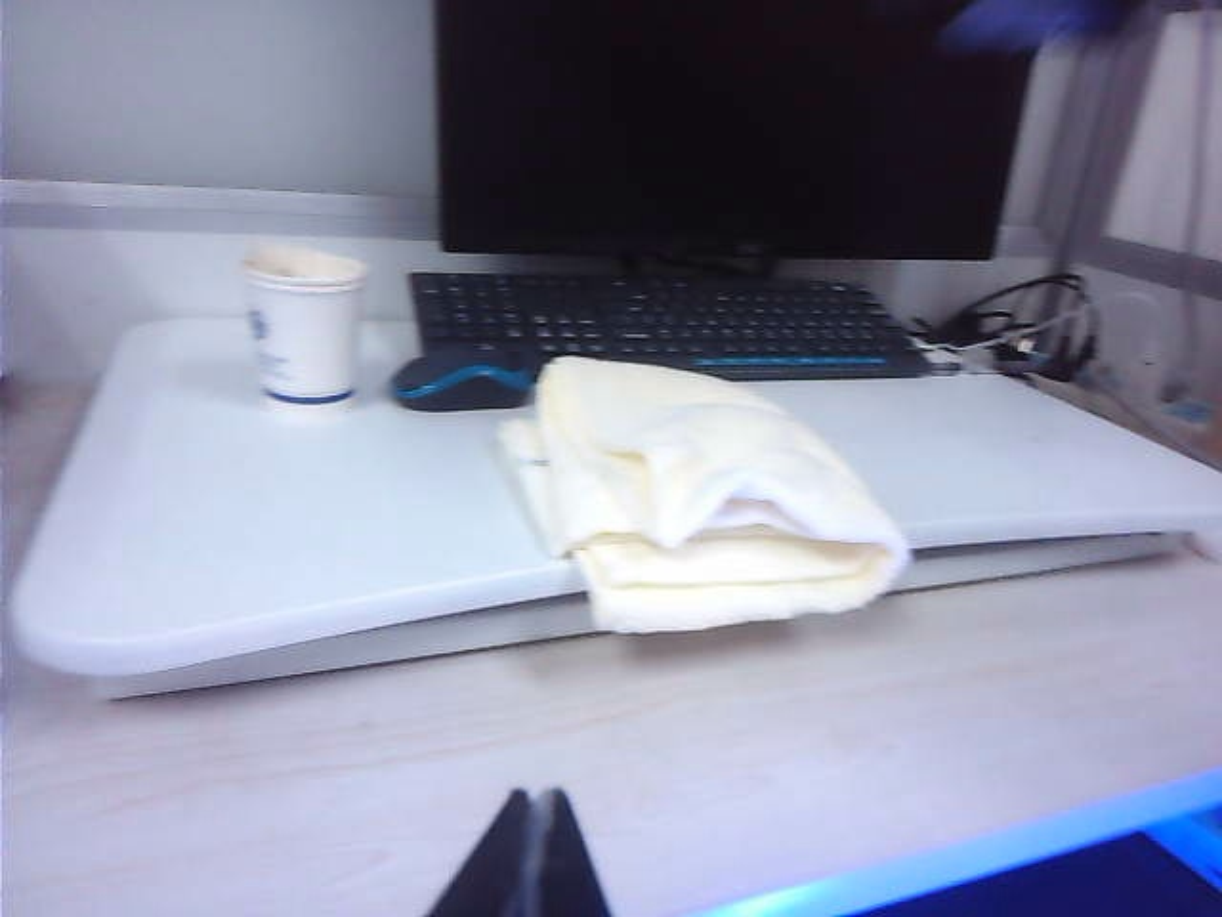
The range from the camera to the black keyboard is 73.8 cm.
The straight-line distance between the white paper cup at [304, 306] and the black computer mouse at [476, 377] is 11.9 cm.
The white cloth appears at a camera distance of 40.7 cm.
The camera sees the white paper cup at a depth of 51.5 cm.
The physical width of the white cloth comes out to 17.9 cm.
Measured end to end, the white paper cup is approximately 10.0 cm.
